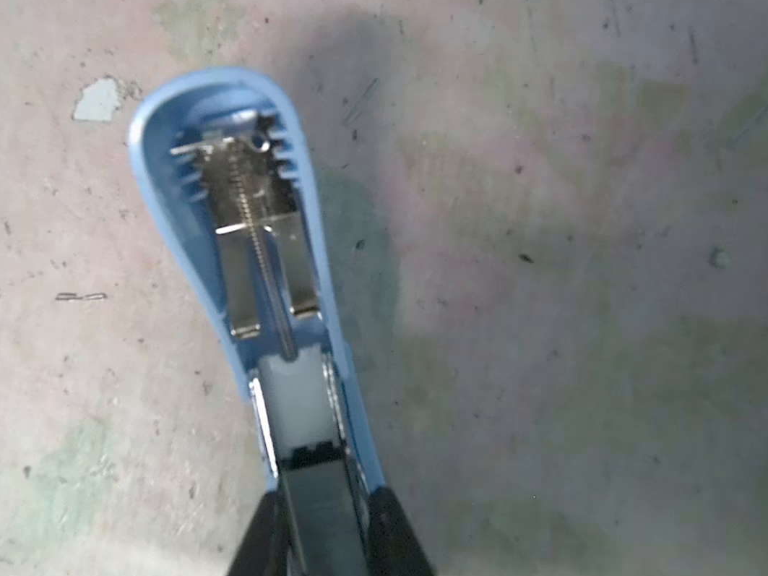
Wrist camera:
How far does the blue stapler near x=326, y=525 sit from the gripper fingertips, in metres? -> Around 0.004 metres, I'd say.
